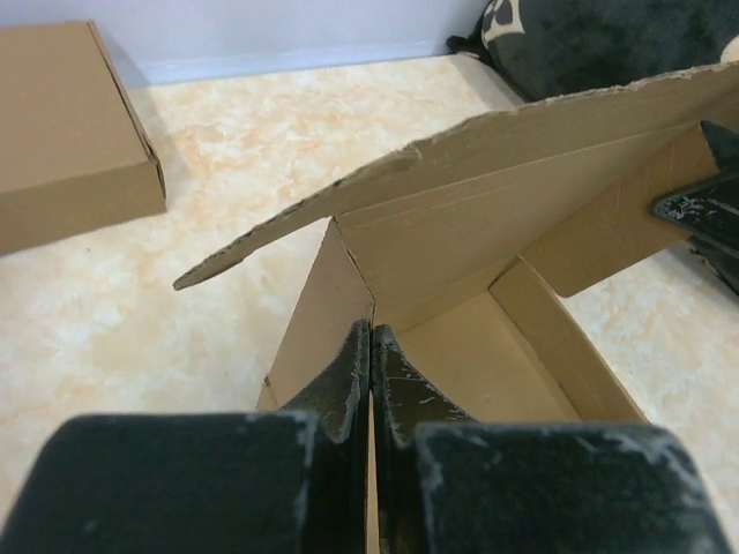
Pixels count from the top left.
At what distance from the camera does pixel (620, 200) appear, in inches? 12.4 in
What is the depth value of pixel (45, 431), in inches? 12.1 in
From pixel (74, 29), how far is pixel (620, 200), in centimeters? 49.3 cm
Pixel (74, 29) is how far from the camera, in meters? 0.413 m
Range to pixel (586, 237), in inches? 13.7 in
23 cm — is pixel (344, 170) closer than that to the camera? No
